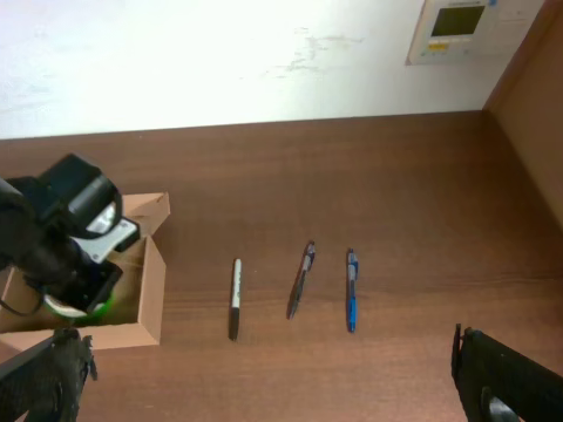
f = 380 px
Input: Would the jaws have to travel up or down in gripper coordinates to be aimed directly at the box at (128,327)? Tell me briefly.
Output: It's down.
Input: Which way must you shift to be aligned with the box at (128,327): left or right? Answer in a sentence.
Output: Relative to my fingers, the box at (128,327) is on my left.
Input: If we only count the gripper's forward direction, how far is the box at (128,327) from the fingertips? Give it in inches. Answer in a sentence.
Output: The along-axis distance from the fingertips to the box at (128,327) works out to 12.0 inches.
